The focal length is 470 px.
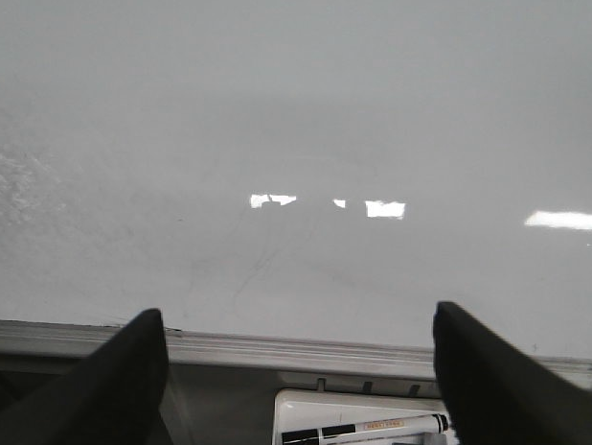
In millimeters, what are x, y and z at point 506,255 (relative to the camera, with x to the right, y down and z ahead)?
(124, 19, 278)

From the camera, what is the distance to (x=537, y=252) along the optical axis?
27.7cm

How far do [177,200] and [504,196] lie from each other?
193 millimetres

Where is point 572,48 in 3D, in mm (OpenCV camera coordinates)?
(152, -96, 257)

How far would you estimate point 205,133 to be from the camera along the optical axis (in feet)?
0.907

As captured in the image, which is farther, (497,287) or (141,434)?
(497,287)

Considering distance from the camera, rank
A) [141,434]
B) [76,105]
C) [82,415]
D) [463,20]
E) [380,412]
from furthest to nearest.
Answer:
[380,412], [76,105], [463,20], [141,434], [82,415]

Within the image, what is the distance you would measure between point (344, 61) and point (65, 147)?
172 millimetres

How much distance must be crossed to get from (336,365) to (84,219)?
0.580ft

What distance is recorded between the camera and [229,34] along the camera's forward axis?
0.266m

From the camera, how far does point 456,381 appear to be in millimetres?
103

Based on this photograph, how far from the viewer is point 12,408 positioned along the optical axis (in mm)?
70

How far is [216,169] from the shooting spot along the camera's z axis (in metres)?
0.279

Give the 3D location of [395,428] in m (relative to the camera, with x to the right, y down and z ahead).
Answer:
(0.085, 0.176, 0.408)

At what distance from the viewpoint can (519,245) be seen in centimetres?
27.7

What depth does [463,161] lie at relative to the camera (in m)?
0.271

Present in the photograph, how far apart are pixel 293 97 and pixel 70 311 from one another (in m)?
0.190

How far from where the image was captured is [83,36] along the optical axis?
0.271 meters

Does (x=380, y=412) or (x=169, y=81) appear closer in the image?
(x=169, y=81)

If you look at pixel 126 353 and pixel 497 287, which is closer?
pixel 126 353

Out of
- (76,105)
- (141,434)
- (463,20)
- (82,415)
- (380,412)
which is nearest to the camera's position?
(82,415)

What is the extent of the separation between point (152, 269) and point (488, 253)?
7.95 inches

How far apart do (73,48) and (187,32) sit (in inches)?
2.65
